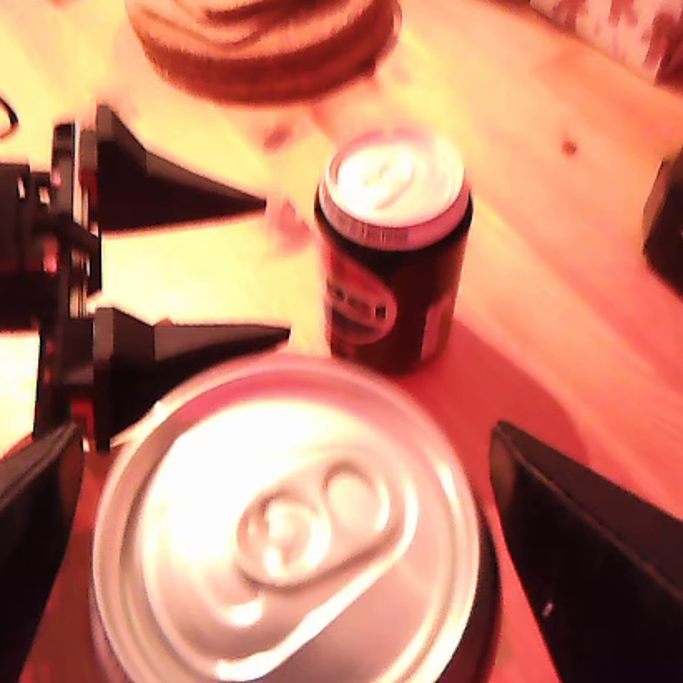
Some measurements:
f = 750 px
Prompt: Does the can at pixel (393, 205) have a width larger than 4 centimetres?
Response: yes

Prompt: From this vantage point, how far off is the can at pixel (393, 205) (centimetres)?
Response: 29.4 centimetres

